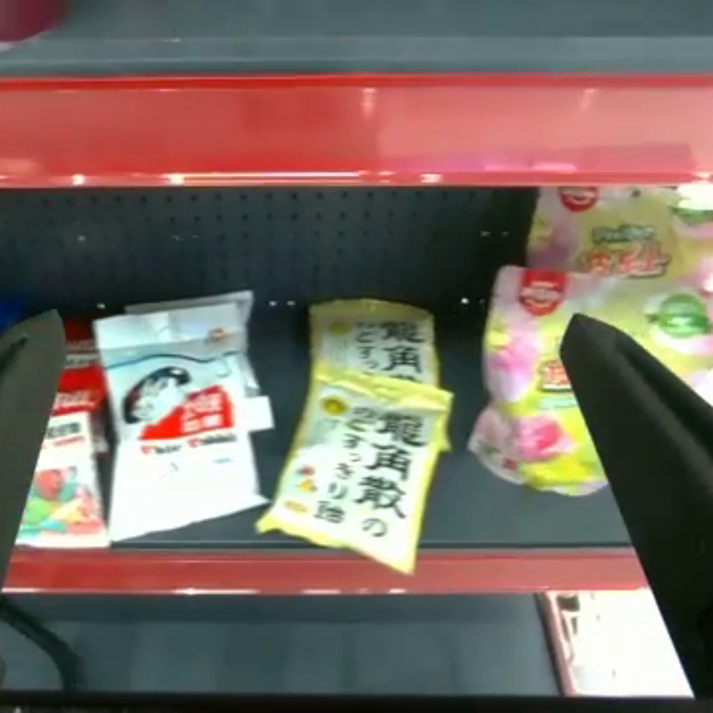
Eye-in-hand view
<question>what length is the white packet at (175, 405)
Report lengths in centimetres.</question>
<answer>A ruler laid along the white packet at (175, 405) would read about 20.8 centimetres.</answer>
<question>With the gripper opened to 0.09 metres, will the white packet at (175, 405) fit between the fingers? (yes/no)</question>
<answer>no</answer>
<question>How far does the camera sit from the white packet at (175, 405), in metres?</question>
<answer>The white packet at (175, 405) is at a depth of 0.614 metres.</answer>
